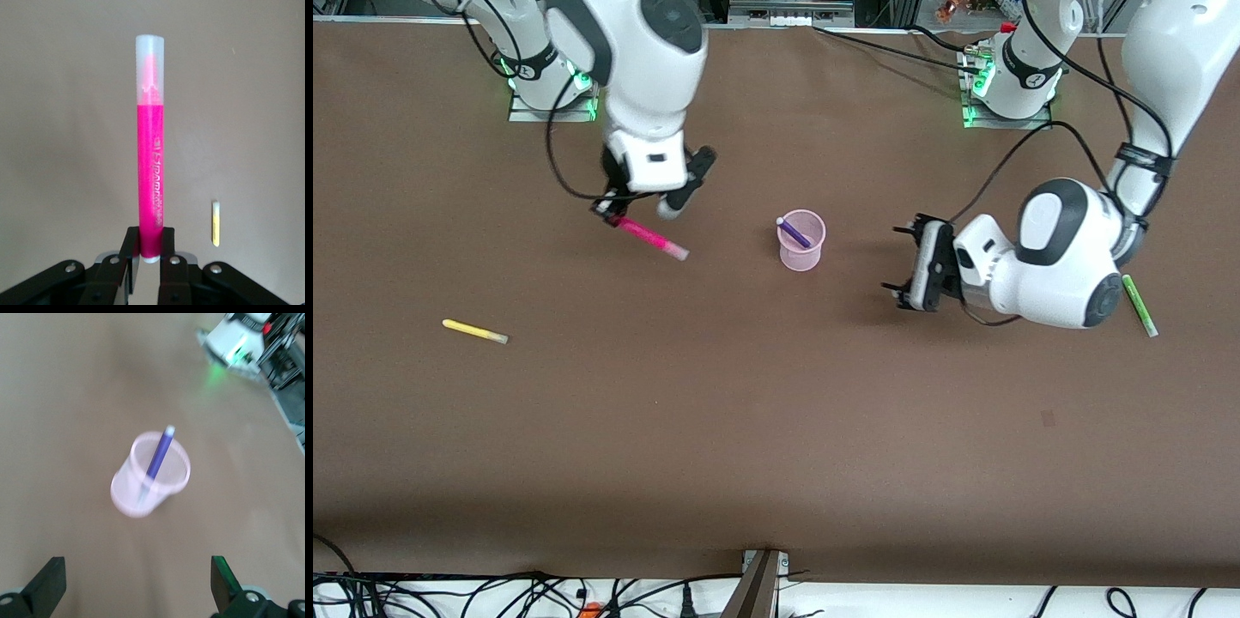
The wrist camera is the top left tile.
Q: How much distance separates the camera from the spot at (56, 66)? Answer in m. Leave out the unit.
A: 0.365
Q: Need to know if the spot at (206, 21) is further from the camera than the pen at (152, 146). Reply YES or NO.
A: YES
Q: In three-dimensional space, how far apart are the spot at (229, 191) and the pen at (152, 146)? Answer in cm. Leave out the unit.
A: 46.9
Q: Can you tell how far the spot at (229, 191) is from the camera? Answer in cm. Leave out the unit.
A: 55.5
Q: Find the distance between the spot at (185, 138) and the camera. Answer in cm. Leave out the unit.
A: 46.8
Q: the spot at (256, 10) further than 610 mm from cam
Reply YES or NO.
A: NO
